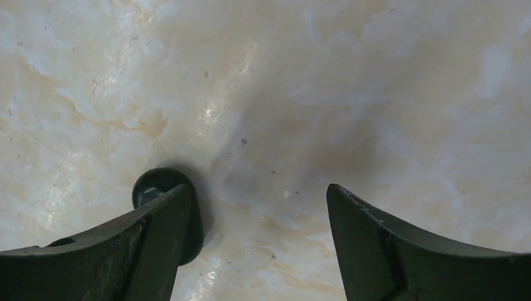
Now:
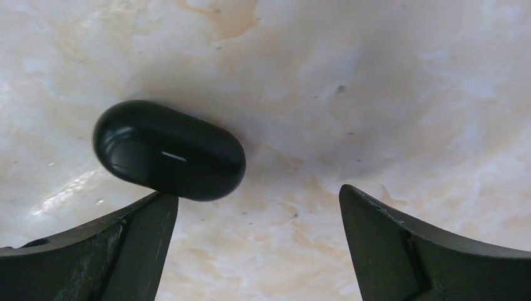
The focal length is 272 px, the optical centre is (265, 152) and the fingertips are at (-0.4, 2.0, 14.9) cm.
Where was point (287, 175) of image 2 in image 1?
[245, 221]
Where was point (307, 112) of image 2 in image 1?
[230, 166]
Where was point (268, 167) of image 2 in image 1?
[225, 217]
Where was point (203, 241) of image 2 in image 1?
[208, 295]
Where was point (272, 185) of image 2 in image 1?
[238, 232]
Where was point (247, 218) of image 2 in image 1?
[234, 266]
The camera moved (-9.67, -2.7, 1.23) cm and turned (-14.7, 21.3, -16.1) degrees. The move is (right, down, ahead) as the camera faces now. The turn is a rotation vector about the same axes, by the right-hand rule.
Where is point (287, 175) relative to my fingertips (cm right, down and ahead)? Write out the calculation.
In image 1: (245, 221)
Lens distortion: small
Without the rotation = (245, 221) rotated by (14.7, -21.3, 16.1) degrees = (128, 129)
Parallax in x = 128 − 287 = -159 px
Pixels from centre = 128 − 265 = -137 px
Depth = (focal length × move right − pixels from centre × move ahead) ÷ parallax = (272 × (-9.67) − (-137) × 1.23) ÷ (-159) = (-2630.24 − (-168.51)) ÷ (-159) = -2461.73 ÷ (-159) = 15.5 cm
Right of the camera = (x − centre x) × depth ÷ focal length = (287 − 265) × 15.5 ÷ 272 = 1.3 cm
Down from the camera = (y − centre y) × depth ÷ focal length = (175 − 152) × 15.5 ÷ 272 = 1.3 cm
From the fingertips = (right, down, depth) − fingertips = (1.3, 1.3, 15.5) − (-0.4, 2.0, 14.9) = (1.7, -0.7, 0.6) cm
If I closed now, would that point be between the fingertips? maybe
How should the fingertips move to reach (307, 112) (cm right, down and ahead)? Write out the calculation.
In image 1: (230, 166)
Lens distortion: small
Without the rotation = (230, 166) rotated by (14.7, -21.3, 16.1) degrees = (123, 65)
Parallax in x = 123 − 307 = -184 px
Pixels from centre = 123 − 265 = -142 px
Depth = (focal length × move right − pixels from centre × move ahead) ÷ parallax = (272 × (-9.67) − (-142) × 1.23) ÷ (-184) = (-2630.24 − (-174.66)) ÷ (-184) = -2455.58 ÷ (-184) = 13.3 cm
Right of the camera = (x − centre x) × depth ÷ focal length = (307 − 265) × 13.3 ÷ 272 = 2.1 cm
Down from the camera = (y − centre y) × depth ÷ focal length = (112 − 152) × 13.3 ÷ 272 = -2.0 cm
From the fingertips = (right, down, depth) − fingertips = (2.1, -2.0, 13.3) − (-0.4, 2.0, 14.9) = (2.5, -4.0, -1.6) cm
If I closed now, would that point be between the fingertips? no
